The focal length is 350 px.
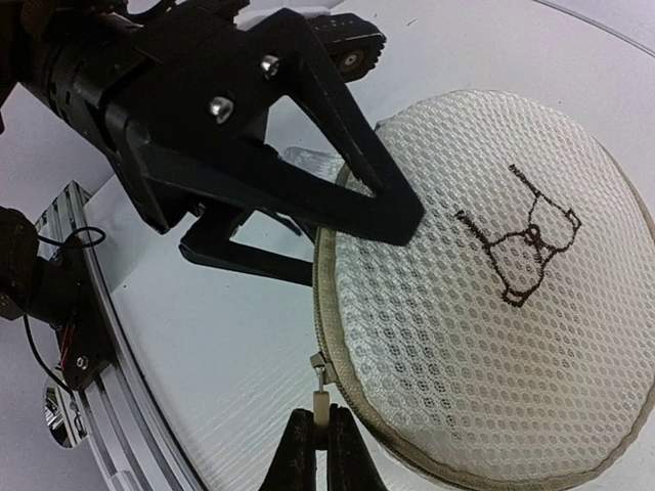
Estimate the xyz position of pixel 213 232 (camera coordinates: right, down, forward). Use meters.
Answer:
(-0.046, -0.006, 0.145)

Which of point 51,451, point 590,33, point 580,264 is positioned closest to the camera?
point 580,264

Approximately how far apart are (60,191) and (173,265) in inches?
10.64

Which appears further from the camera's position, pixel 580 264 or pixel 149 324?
pixel 149 324

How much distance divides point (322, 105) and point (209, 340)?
0.764ft

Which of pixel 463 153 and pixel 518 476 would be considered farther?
pixel 463 153

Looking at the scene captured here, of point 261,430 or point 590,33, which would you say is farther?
point 590,33

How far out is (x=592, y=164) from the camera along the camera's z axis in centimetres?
12.0

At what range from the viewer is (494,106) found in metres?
0.13

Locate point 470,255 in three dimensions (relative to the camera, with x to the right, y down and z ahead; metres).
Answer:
(0.048, 0.003, 0.107)

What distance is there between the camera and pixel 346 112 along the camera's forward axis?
104 mm

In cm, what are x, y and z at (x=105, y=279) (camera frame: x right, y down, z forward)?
(-24.4, 3.8, 34.8)

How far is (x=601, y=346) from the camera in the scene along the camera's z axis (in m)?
0.10

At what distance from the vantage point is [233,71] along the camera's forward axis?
0.295ft

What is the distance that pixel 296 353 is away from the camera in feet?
0.83

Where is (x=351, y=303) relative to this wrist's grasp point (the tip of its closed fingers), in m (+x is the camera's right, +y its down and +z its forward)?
(0.008, -0.035, 0.006)

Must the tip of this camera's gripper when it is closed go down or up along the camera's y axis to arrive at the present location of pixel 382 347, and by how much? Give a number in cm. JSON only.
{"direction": "up", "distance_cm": 2.3}

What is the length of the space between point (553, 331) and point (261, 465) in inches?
8.48

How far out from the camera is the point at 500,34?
35.6cm

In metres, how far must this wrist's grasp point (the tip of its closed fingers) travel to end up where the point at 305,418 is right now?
0.01

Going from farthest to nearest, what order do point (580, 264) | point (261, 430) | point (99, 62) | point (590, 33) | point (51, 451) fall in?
point (590, 33) > point (51, 451) > point (261, 430) > point (580, 264) > point (99, 62)

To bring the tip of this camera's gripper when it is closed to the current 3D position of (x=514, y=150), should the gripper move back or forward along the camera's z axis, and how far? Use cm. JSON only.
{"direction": "forward", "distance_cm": 3.2}

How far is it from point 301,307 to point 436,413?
0.19 meters

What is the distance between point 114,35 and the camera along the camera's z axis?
4.02 inches

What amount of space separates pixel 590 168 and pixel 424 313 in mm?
104

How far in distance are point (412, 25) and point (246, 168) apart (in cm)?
45.0

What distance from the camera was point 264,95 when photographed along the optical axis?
98 mm
